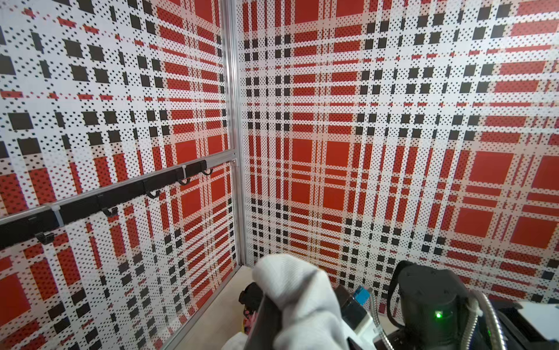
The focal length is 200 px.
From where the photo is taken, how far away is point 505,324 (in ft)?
0.75

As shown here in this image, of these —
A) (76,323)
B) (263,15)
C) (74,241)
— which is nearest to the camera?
(74,241)

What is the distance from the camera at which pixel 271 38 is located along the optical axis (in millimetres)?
594

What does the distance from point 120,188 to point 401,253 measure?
0.75 meters

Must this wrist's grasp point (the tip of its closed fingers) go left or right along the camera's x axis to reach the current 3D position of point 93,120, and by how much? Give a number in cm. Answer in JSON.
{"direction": "left", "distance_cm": 34.2}

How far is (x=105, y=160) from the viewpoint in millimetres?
378

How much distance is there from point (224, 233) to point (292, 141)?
16.83 inches

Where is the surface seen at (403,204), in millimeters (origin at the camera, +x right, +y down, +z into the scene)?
(350, 84, 571)

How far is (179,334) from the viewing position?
0.59m

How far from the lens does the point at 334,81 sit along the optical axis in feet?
1.83

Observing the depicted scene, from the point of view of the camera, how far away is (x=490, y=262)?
1.730 ft

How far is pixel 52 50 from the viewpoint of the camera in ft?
0.97

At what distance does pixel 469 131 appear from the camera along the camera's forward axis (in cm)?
47.3

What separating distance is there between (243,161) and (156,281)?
0.43 metres

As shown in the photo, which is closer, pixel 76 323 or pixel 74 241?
pixel 74 241

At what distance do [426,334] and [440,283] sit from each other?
56mm

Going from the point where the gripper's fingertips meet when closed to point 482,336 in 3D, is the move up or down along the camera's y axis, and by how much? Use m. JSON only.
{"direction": "down", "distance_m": 0.118}

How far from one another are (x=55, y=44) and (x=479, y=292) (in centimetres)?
64.6

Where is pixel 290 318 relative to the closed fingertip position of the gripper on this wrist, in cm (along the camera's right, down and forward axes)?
(0.3, -0.6, -2.9)

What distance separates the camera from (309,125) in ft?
2.03

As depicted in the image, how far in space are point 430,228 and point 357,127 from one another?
0.34m

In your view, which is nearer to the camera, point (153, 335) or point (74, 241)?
point (74, 241)

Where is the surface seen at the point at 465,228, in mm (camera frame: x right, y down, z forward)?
(492, 140, 529)

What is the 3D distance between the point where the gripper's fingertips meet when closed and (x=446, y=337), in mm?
248

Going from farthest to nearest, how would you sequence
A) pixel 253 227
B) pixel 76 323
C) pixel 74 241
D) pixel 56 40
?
pixel 253 227, pixel 76 323, pixel 74 241, pixel 56 40

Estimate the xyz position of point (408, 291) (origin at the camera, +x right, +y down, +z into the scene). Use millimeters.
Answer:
(148, 131, 231)

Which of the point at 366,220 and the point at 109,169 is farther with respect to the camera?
the point at 366,220
